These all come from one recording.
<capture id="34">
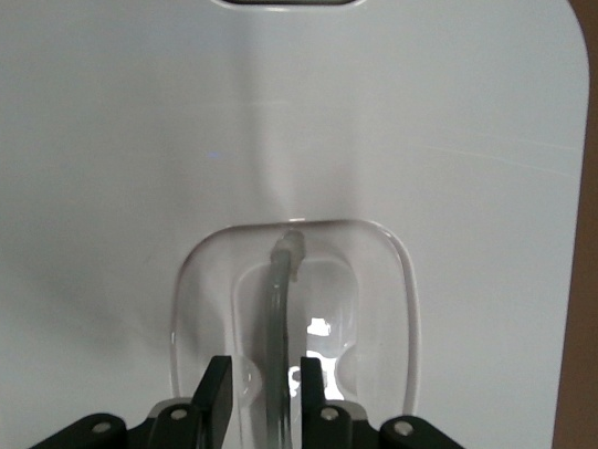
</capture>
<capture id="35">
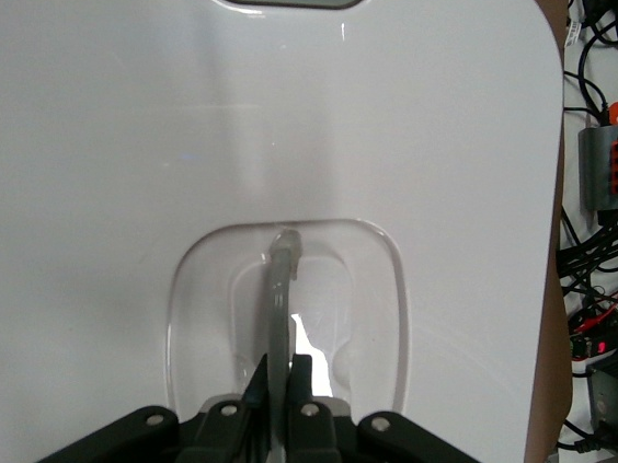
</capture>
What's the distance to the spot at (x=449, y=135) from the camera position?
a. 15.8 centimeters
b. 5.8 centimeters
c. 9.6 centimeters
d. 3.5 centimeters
a. 15.8 centimeters
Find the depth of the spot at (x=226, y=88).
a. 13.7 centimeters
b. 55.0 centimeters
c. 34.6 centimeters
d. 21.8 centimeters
a. 13.7 centimeters
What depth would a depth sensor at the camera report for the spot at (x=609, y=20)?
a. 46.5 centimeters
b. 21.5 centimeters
a. 46.5 centimeters
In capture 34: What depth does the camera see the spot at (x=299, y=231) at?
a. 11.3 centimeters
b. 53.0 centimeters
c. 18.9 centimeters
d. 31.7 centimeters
c. 18.9 centimeters
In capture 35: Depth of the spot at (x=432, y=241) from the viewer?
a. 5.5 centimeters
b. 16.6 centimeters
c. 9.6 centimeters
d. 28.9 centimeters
b. 16.6 centimeters
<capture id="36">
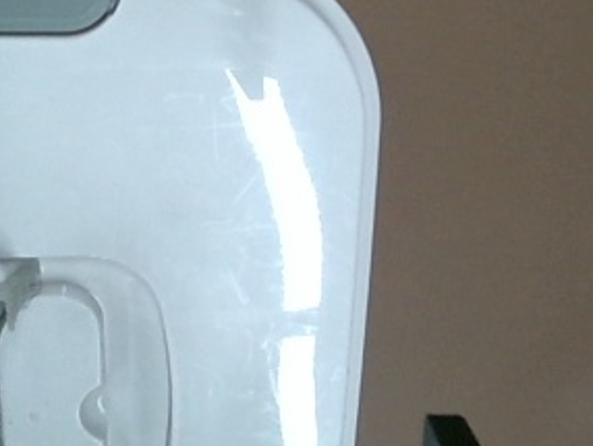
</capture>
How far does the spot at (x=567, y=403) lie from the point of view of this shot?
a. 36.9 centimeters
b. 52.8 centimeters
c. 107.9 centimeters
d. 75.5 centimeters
b. 52.8 centimeters
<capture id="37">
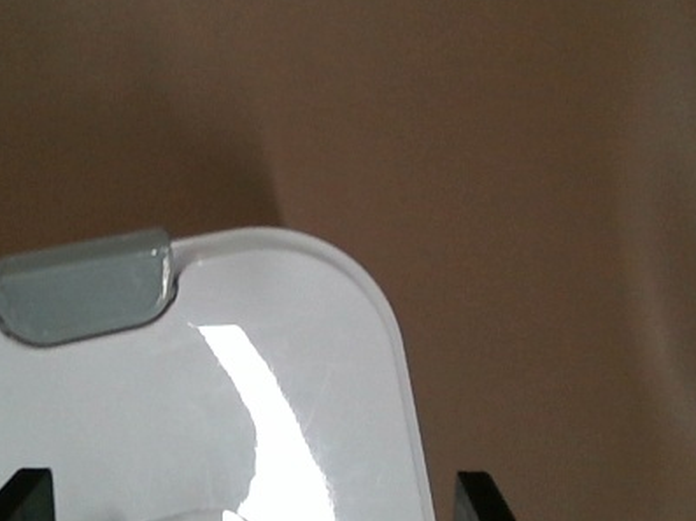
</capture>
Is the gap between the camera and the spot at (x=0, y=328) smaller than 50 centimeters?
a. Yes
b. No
a. Yes
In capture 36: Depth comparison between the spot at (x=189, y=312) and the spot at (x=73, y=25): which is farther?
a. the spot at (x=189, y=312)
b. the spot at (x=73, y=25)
a. the spot at (x=189, y=312)
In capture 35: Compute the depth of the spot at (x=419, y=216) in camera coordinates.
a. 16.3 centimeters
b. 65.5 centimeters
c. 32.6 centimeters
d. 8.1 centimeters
a. 16.3 centimeters
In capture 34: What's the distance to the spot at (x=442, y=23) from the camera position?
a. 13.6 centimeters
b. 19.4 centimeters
b. 19.4 centimeters
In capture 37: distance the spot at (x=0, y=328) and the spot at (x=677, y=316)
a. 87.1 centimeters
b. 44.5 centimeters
b. 44.5 centimeters
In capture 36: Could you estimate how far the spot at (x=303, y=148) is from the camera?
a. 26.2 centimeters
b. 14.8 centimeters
a. 26.2 centimeters
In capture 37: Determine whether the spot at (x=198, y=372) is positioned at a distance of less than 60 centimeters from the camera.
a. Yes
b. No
a. Yes
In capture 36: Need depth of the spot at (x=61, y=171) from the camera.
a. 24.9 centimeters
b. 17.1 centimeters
a. 24.9 centimeters
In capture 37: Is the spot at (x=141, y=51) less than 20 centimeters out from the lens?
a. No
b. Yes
a. No
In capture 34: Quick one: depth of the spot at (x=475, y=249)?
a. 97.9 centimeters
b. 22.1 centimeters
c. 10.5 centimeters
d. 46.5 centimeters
b. 22.1 centimeters
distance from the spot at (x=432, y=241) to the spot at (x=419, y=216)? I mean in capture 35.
1.2 centimeters.
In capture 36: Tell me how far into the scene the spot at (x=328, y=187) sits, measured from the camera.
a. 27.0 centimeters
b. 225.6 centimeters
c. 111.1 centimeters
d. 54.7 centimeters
a. 27.0 centimeters
